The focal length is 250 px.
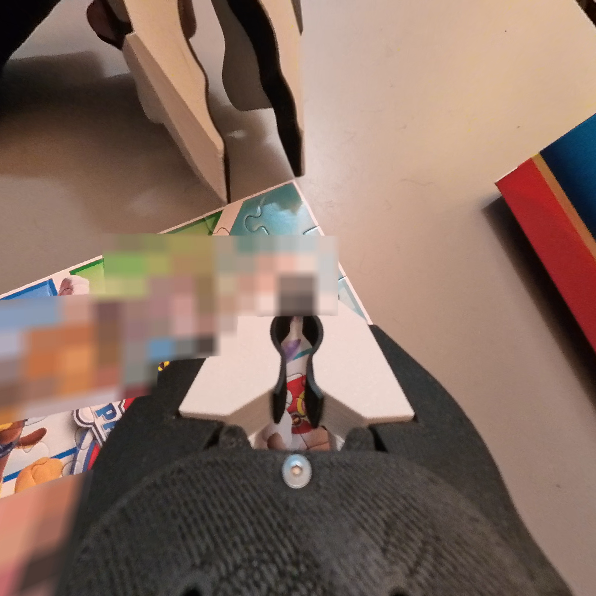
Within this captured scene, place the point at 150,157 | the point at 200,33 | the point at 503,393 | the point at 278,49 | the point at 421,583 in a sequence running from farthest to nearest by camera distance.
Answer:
the point at 200,33, the point at 150,157, the point at 503,393, the point at 278,49, the point at 421,583

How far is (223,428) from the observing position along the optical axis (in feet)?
0.203

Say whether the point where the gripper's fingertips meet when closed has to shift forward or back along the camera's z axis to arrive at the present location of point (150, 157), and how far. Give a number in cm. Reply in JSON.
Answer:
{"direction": "forward", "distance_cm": 2.1}

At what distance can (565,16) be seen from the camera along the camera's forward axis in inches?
8.57

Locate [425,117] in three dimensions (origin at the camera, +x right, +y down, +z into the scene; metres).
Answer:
(0.097, -0.136, 0.189)

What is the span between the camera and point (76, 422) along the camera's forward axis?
135mm

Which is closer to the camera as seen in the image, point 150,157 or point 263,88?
point 263,88

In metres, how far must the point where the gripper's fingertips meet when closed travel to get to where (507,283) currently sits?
0.136

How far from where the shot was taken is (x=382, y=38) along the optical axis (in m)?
0.206

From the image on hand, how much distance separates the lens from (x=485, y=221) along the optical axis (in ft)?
0.562

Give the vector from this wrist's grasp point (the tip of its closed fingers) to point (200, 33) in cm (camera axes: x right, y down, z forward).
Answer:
(-7.9, -19.7, 4.8)

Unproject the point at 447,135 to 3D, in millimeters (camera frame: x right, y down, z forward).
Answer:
(111, -121, 186)

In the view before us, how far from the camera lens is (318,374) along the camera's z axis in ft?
0.245

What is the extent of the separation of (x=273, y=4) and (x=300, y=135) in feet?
0.176

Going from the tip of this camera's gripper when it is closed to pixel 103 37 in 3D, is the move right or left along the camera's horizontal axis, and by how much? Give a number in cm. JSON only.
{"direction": "left", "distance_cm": 10.9}

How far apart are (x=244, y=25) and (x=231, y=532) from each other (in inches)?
7.67

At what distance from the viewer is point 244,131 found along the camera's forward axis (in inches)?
7.14

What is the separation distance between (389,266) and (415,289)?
0.021 meters

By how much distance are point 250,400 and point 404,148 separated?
0.201 meters

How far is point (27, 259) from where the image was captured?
0.155 m

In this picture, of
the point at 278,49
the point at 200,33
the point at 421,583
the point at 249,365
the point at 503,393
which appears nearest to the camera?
the point at 421,583

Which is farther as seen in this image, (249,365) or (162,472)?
(249,365)

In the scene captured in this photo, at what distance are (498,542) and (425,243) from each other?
156 millimetres

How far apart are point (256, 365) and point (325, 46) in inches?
10.20

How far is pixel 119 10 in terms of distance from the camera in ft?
0.277

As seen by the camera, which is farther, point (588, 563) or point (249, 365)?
point (588, 563)

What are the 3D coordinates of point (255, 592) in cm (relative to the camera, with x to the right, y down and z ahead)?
(-0.6, 4.3, 3.7)
